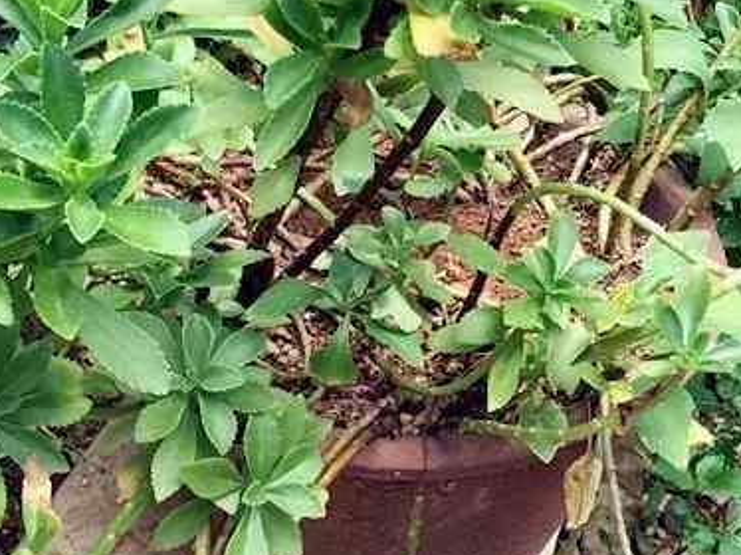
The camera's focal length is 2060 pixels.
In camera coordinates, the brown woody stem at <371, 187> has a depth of 106 cm.
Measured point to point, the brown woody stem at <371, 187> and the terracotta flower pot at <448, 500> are 20 cm apart.
